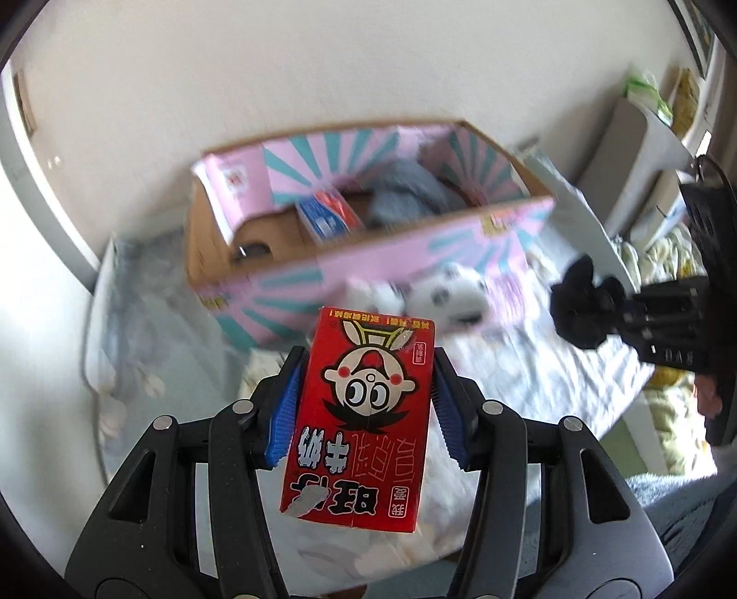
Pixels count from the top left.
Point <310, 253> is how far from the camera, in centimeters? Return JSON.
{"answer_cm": 17.2}
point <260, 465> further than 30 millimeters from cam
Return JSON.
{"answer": true}
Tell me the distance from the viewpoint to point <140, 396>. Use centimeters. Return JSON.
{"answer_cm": 20.1}
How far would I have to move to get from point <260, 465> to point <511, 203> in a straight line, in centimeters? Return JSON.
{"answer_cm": 24.2}
